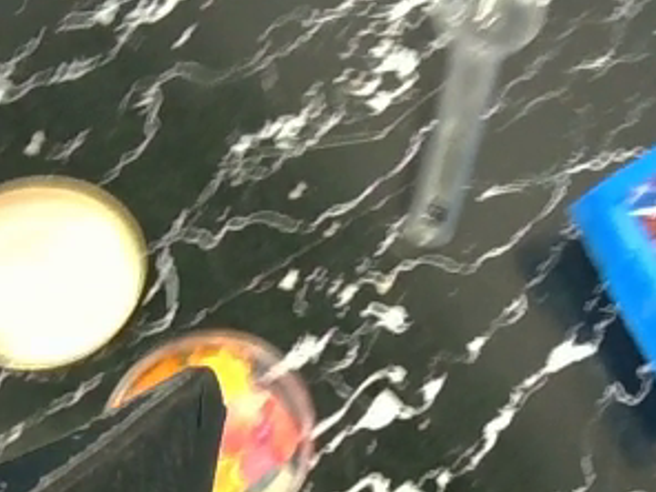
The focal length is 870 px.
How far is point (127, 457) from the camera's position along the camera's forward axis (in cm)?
11.6

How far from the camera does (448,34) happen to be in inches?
20.31

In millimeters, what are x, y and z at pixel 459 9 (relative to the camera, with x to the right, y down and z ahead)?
(78, -139, 512)

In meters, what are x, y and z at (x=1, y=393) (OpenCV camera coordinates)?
(-0.141, 0.065, 0.407)

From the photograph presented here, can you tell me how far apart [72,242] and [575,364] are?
26.2cm

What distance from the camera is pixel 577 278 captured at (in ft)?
1.57

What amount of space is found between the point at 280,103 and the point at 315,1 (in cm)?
7.0

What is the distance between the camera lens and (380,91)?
49.4 cm

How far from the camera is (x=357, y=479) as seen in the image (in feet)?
1.38

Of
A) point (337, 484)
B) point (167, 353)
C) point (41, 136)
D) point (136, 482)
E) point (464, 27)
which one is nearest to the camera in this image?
point (136, 482)

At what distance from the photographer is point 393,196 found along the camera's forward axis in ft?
1.55

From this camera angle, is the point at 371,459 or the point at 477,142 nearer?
the point at 371,459

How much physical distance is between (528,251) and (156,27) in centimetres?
23.2

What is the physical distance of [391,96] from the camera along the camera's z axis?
49.4 cm

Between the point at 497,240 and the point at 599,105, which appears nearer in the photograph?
the point at 497,240

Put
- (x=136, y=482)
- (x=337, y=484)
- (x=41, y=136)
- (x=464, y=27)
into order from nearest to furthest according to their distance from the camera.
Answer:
(x=136, y=482)
(x=337, y=484)
(x=41, y=136)
(x=464, y=27)

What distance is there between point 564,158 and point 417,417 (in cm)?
18.1

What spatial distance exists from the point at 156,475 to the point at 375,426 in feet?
1.03

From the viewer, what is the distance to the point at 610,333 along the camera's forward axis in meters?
0.47

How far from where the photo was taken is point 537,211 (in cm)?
48.7

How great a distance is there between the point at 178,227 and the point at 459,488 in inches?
7.49

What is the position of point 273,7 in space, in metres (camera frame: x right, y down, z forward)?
(-0.029, -0.132, 0.499)

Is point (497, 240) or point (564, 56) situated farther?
point (564, 56)
